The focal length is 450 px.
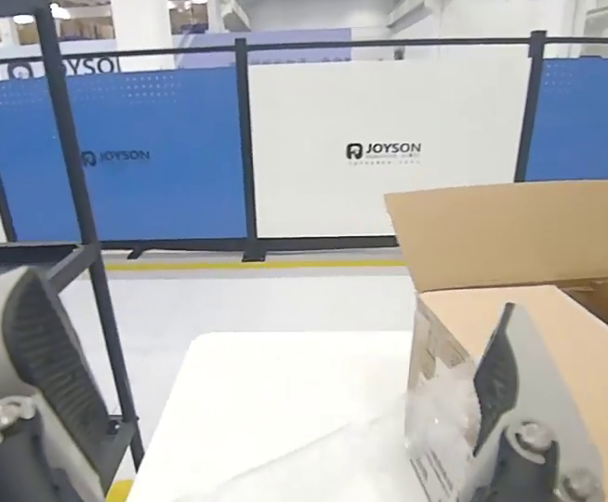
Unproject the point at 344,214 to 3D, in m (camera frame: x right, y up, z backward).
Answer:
(0.233, 0.209, -2.593)

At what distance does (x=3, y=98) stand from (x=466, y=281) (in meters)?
2.72

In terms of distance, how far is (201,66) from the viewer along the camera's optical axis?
235.5 cm

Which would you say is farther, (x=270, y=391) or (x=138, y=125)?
(x=138, y=125)

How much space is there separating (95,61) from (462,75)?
194.2cm

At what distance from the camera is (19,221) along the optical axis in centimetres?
250.2

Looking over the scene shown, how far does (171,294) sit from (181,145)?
835 mm

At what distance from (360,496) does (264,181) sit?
7.402 feet

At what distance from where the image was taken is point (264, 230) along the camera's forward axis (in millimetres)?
2633

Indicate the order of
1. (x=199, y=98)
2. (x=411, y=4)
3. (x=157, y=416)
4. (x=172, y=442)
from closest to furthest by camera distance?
(x=172, y=442), (x=157, y=416), (x=199, y=98), (x=411, y=4)

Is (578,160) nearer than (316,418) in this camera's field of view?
No

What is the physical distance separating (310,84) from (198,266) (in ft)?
3.82

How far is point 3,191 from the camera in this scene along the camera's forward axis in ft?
7.98

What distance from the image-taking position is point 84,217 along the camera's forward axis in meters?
0.65

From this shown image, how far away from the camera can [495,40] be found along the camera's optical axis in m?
2.27

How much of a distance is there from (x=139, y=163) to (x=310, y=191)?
97.1 cm

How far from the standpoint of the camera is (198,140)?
244.1 centimetres

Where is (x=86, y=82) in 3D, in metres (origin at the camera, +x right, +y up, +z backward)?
(-1.152, 0.902, -2.318)

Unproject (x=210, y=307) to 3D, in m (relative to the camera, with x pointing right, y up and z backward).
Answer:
(-0.443, -0.269, -2.100)

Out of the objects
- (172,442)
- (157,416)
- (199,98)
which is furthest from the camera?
(199,98)

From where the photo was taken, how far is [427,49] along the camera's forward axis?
7.581 feet

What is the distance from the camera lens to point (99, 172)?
8.093ft
